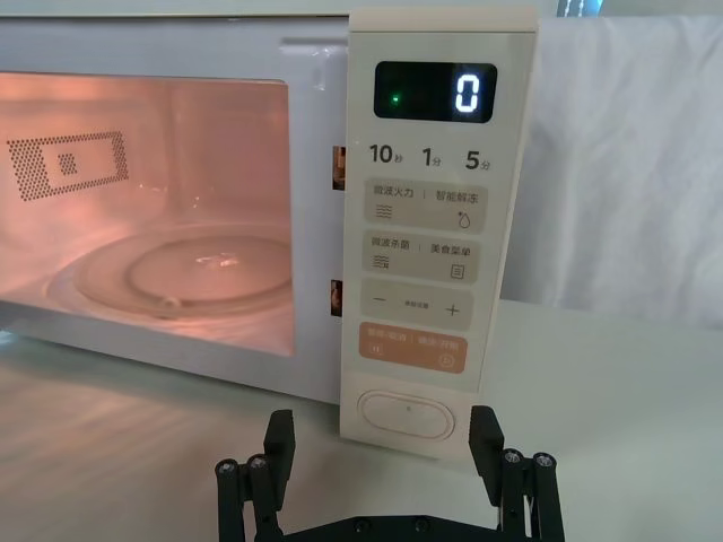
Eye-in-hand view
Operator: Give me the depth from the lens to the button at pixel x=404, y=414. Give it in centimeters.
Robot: 26.2 centimeters.
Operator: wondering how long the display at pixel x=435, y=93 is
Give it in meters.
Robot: 0.053 meters.
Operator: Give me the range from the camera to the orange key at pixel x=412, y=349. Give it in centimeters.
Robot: 24.4 centimeters.
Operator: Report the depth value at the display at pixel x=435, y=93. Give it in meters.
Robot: 0.195 meters.
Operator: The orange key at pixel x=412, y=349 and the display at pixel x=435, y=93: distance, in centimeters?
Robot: 13.0 centimeters.
